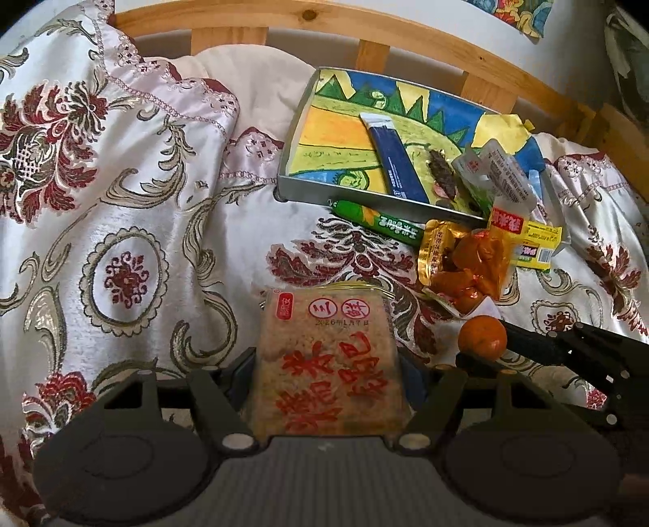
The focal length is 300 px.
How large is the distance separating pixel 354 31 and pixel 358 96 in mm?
111

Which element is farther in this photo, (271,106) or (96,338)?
(271,106)

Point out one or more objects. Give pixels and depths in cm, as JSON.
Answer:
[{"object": "flat rice-cake packet", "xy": [331, 357], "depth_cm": 13.0}, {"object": "gold-and-orange pouch", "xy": [463, 267], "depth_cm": 24.4}, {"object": "bed", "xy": [134, 226], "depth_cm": 18.6}, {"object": "green sausage stick", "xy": [377, 221], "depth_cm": 27.4}, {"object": "grey tray", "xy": [295, 154], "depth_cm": 32.7}, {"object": "blue tube", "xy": [400, 161], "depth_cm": 32.6}]

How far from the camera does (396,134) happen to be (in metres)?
0.35

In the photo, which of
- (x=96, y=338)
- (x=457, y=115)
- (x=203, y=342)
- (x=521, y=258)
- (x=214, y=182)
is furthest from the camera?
(x=457, y=115)

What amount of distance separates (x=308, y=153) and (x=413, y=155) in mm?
134

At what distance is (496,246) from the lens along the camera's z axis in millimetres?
214

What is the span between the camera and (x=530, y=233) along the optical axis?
0.855 feet

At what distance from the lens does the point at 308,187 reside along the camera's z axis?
0.914ft

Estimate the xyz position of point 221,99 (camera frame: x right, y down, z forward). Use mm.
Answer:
(-127, -219, 298)

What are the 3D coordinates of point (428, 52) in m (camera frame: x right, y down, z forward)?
(0.161, -0.363, 0.354)

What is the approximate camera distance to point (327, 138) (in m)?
0.34

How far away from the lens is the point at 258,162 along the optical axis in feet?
1.02

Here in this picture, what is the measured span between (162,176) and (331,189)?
155mm

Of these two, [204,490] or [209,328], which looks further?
[209,328]

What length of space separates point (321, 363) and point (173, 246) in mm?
157

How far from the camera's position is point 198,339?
178 mm

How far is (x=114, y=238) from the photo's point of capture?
6.76 inches
